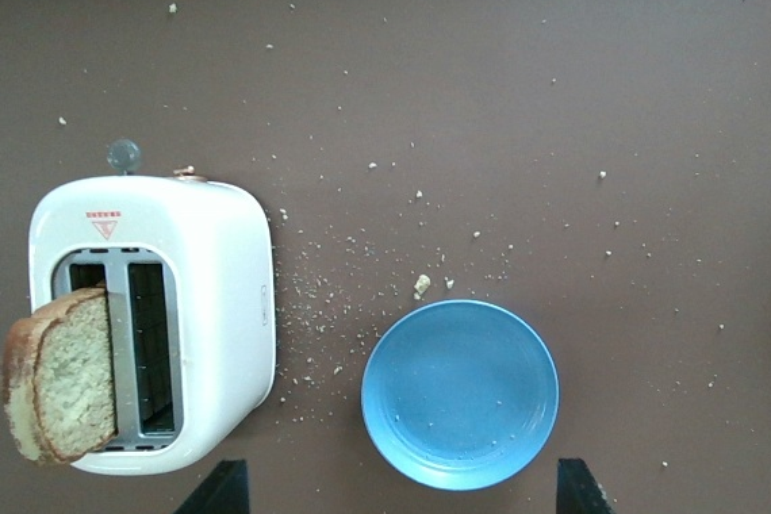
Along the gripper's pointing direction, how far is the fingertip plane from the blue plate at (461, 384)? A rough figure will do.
370 millimeters
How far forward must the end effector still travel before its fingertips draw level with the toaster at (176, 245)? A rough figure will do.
207 millimeters
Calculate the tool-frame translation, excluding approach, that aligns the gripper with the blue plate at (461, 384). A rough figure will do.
35 millimeters right, 86 millimeters down
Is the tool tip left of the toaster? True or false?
false
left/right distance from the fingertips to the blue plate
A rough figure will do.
35 millimeters right
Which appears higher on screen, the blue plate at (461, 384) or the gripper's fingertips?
the blue plate at (461, 384)
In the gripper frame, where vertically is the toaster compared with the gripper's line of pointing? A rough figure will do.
63 millimeters up
